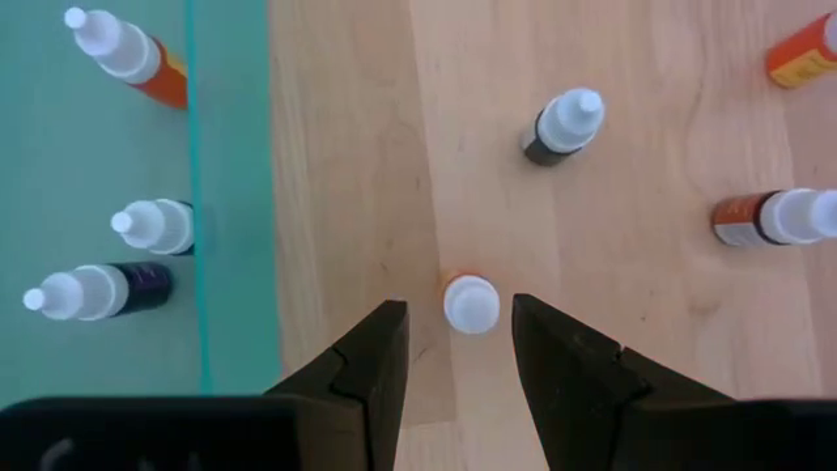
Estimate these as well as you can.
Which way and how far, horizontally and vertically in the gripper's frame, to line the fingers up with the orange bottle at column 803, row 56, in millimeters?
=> Move the gripper 124mm to the right and 64mm up.
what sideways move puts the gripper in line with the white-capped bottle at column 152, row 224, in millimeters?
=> I'd say 91mm to the left.
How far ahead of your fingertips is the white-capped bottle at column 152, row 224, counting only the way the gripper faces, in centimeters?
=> Estimated 2.4cm.
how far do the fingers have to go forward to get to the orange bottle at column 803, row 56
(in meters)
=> Something like 0.065m.
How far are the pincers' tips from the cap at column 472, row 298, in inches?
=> 0.5in in a straight line.
